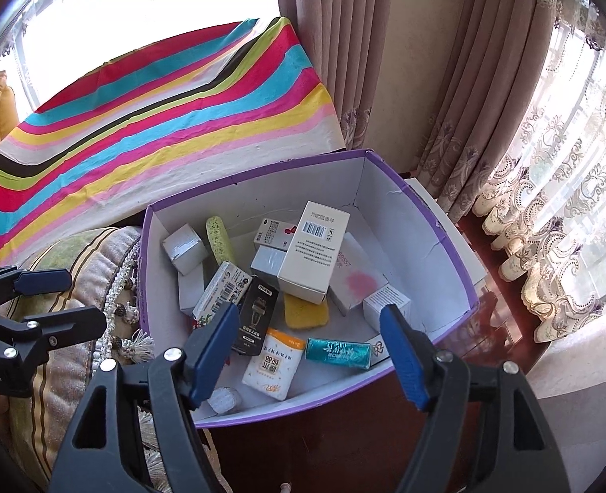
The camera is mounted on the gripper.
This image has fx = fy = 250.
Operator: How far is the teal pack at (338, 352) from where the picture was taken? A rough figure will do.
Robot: 24 cm
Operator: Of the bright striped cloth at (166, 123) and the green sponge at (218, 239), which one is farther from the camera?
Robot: The bright striped cloth
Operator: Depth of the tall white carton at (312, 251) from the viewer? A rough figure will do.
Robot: 25 cm
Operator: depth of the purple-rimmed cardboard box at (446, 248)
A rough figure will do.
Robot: 23 cm
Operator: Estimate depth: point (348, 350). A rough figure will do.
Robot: 24 cm
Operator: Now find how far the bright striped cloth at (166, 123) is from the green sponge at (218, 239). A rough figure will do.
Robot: 29 cm
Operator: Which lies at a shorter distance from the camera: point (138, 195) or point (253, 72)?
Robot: Point (138, 195)
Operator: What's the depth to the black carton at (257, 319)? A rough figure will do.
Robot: 25 cm
